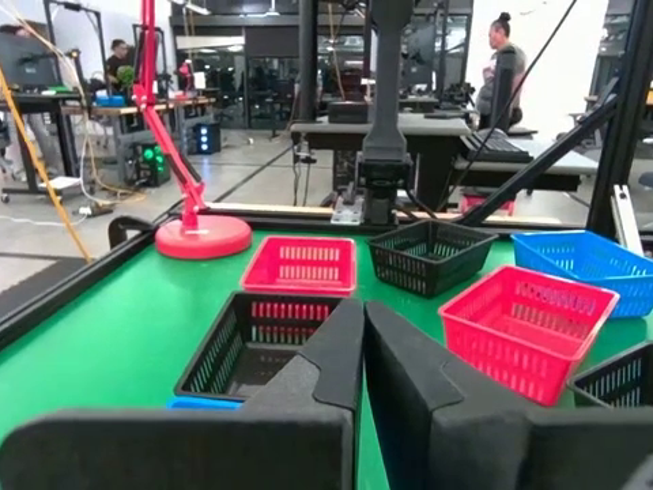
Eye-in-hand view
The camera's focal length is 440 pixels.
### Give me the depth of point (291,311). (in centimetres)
About 41 centimetres

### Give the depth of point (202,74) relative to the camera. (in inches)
About 179 inches

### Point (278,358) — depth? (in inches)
About 15 inches

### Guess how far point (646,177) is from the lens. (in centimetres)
About 325 centimetres

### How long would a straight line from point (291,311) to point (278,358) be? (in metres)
About 0.05 metres

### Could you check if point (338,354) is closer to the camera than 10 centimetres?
Yes

